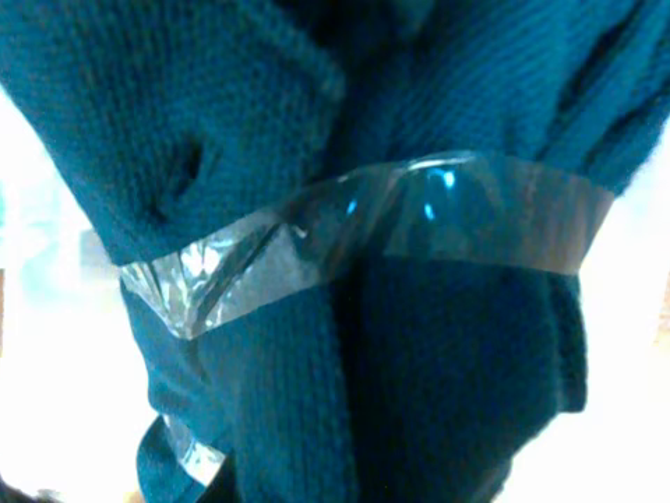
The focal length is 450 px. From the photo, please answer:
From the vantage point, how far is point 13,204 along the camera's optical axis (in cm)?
44.6

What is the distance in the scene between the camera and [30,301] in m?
0.481

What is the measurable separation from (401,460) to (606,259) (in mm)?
296

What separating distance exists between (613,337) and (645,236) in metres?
0.070

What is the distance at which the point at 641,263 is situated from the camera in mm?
307

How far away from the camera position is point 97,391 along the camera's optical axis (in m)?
0.464

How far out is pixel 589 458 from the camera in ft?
1.074

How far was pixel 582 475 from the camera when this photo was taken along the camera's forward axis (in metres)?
0.330

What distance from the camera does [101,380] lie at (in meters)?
0.460

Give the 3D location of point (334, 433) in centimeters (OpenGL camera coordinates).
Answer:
(0.0, -2.6, -6.4)

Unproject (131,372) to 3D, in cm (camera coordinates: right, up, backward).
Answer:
(-20.6, -12.3, -44.7)

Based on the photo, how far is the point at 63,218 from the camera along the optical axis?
0.448 meters

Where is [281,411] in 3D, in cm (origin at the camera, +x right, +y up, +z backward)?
(-0.8, -2.4, -6.6)

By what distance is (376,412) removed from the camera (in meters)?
0.074
